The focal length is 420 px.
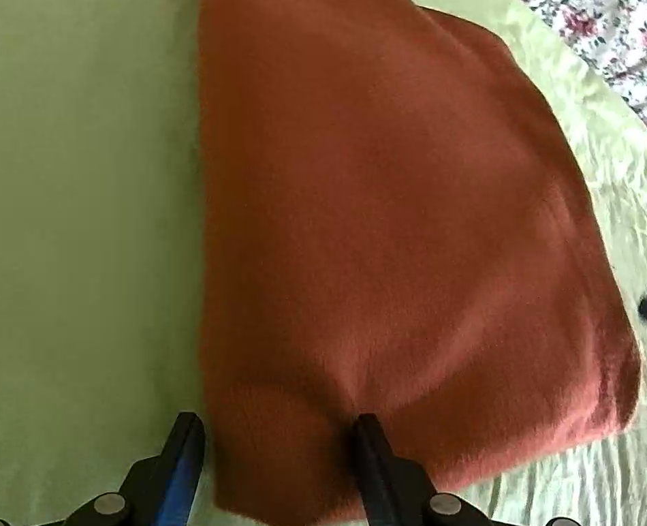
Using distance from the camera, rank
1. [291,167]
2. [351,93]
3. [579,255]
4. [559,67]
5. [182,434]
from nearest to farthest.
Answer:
[182,434], [291,167], [351,93], [579,255], [559,67]

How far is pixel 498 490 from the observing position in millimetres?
166

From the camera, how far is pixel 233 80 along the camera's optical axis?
15.3 cm

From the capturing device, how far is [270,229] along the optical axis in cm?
13.2

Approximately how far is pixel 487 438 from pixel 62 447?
146 millimetres

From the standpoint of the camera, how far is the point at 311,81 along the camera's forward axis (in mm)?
163

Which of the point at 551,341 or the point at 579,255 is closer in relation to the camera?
the point at 551,341

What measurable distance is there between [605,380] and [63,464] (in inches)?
9.69

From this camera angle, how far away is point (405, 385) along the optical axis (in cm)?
13.3

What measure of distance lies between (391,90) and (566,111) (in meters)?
0.314

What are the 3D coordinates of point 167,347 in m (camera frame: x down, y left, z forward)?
(0.027, 0.051, 0.129)

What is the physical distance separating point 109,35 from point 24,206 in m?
0.105

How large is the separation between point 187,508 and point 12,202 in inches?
4.76

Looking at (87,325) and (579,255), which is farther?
(579,255)

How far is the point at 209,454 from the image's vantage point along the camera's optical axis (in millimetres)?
117

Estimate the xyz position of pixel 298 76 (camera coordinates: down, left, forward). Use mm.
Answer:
(-77, 8, 162)

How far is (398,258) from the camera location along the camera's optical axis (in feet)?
0.485

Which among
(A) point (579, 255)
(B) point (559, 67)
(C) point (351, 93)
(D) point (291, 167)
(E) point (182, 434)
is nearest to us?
(E) point (182, 434)

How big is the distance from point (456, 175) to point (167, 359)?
5.55 inches

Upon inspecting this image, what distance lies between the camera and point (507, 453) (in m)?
0.142

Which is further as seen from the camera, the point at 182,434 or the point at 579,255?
the point at 579,255

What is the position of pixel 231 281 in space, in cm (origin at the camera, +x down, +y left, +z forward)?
(0.6, 2.8, 12.7)

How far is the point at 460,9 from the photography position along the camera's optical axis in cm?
31.6
